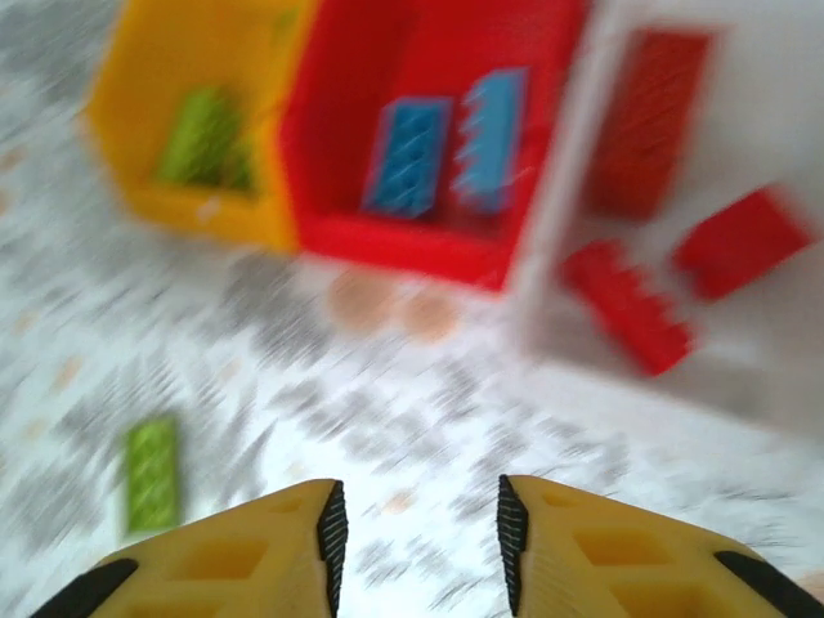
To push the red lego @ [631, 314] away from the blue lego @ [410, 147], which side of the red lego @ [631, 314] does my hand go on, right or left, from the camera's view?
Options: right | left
left
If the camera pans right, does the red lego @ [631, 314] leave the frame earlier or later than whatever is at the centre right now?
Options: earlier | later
later
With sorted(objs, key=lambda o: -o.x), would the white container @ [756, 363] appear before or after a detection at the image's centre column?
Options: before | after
before
